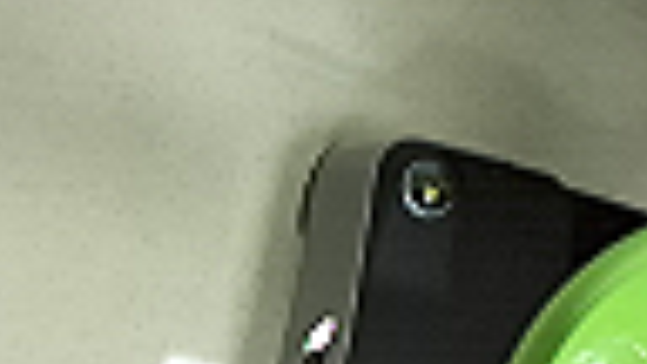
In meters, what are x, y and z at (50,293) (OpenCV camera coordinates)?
(-0.331, 0.137, 0.769)

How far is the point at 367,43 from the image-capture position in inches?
36.33

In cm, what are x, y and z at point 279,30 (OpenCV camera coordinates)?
(-6.1, -21.7, 89.6)

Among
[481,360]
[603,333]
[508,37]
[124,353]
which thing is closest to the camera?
[603,333]

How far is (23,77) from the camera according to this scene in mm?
806

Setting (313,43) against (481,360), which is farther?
(313,43)

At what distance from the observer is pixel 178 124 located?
2.756ft

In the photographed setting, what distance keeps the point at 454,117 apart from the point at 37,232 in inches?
23.57

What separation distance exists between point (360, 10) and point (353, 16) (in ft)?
0.054

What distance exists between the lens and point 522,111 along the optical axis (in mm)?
975

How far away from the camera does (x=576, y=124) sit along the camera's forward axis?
100.2cm

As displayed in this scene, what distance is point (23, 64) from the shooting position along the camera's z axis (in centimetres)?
80.9

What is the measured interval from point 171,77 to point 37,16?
0.584 feet

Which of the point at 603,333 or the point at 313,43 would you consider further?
the point at 313,43

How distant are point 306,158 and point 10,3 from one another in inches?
16.62

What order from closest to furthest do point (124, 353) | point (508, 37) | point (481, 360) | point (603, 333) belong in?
1. point (603, 333)
2. point (481, 360)
3. point (124, 353)
4. point (508, 37)

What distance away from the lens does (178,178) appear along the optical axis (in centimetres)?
82.7

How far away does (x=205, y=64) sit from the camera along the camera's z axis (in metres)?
0.864

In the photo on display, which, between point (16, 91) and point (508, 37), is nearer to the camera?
point (16, 91)

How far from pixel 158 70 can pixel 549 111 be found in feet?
2.002

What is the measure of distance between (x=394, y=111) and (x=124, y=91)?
375 mm

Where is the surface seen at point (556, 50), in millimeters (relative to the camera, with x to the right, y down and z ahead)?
(393, -222, 1015)

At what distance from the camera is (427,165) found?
57.5 cm
